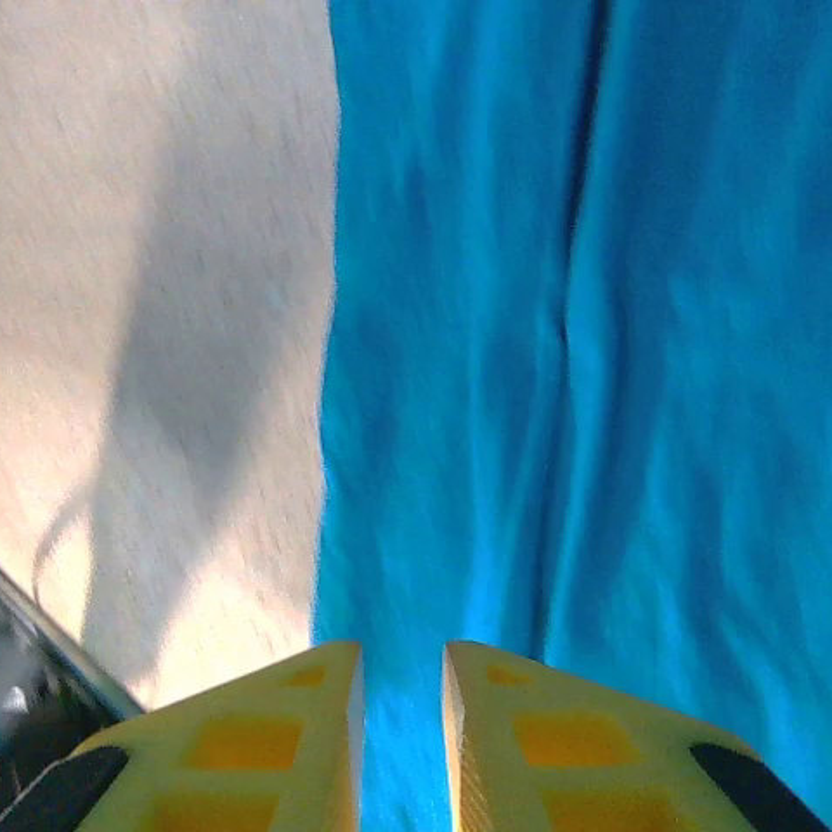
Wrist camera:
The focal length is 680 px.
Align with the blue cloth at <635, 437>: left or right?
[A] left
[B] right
[B]
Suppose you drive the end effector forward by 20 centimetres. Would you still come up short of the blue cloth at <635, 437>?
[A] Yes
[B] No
[B]
